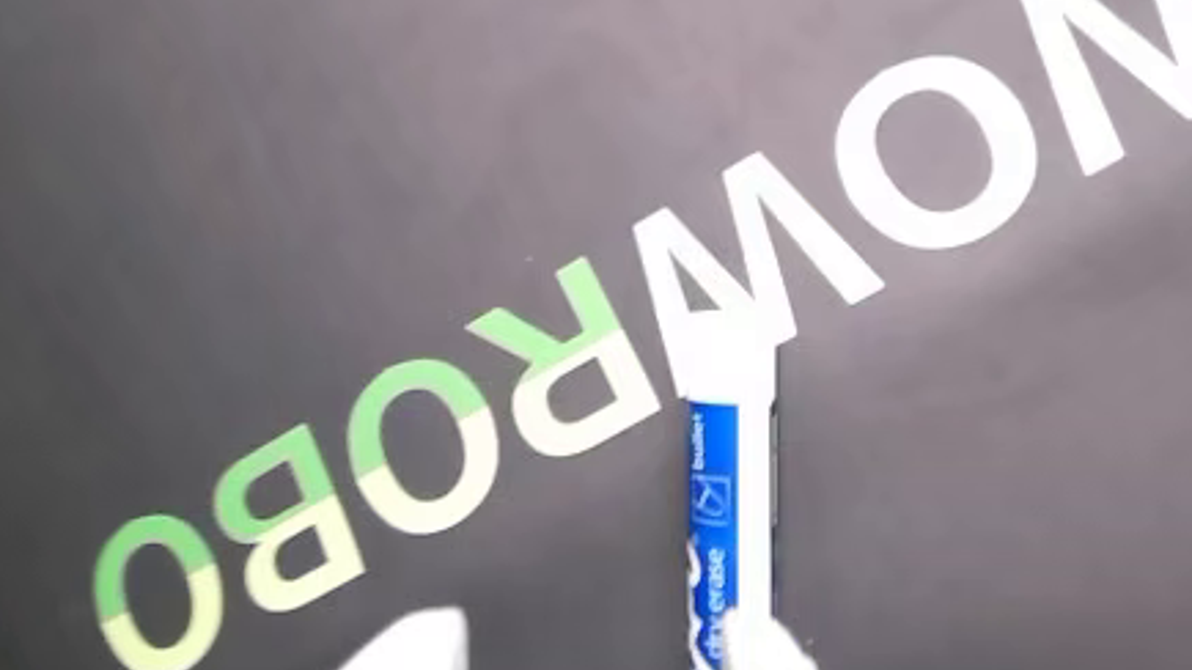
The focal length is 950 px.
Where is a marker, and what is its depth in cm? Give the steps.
Position in the image: (731, 369)
Edges: (688, 583), (773, 583)
Span in the image = 773 − 688 = 85 px
True span ≈ 1.7 cm
Depth = focal length × true span ÷ span in the image = 950 × 1.7 ÷ 85 = 19.0 cm
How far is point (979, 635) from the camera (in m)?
0.190
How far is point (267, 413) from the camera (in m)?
0.241
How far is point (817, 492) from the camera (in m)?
0.201
